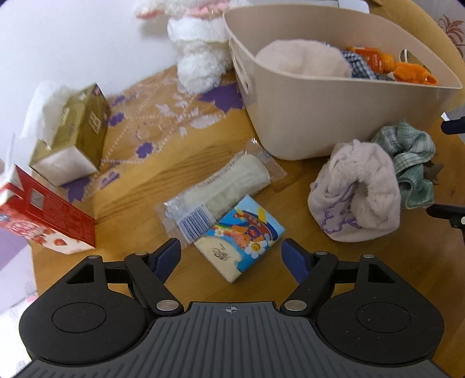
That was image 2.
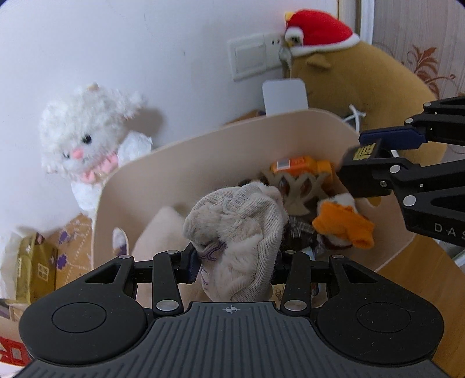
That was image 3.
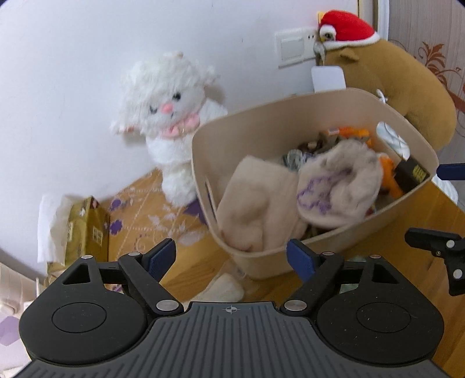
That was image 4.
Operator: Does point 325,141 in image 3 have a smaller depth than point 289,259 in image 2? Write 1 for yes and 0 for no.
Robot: 0
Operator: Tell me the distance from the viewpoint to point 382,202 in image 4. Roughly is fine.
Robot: about 272 millimetres
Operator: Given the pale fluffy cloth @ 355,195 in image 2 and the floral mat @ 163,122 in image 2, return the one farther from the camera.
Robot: the floral mat
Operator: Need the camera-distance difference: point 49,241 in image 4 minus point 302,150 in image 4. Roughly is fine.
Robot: about -106 millimetres
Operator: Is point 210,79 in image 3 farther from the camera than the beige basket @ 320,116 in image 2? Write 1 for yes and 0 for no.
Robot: 1
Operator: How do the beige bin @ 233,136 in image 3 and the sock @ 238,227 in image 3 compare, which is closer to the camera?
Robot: the sock
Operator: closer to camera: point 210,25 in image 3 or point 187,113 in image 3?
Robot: point 210,25 in image 3
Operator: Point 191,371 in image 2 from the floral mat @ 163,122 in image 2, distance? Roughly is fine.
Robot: about 298 millimetres
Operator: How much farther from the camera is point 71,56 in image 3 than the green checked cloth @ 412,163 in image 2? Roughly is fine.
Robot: 75 millimetres
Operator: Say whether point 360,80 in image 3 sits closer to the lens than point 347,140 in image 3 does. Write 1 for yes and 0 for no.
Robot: 0
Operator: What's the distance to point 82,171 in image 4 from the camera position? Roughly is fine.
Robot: about 339 millimetres
